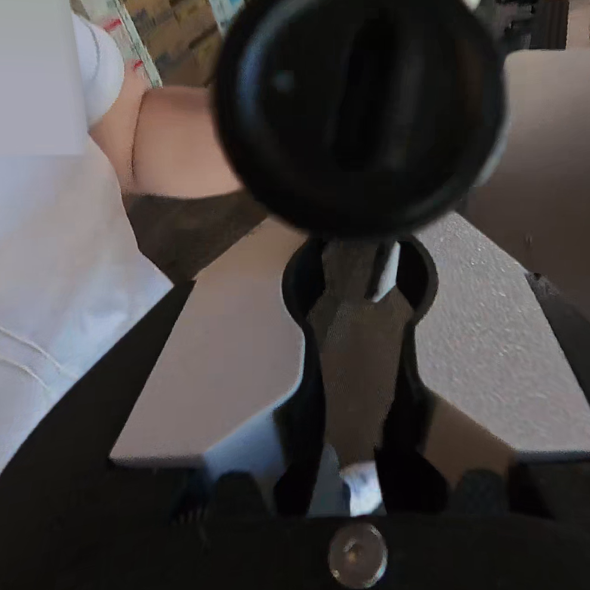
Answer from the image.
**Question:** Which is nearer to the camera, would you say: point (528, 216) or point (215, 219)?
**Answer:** point (528, 216)

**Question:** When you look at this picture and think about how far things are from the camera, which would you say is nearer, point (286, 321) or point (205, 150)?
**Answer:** point (286, 321)

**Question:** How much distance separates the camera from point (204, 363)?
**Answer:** 8.2 cm

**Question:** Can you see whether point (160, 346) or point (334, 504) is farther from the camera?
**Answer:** point (334, 504)

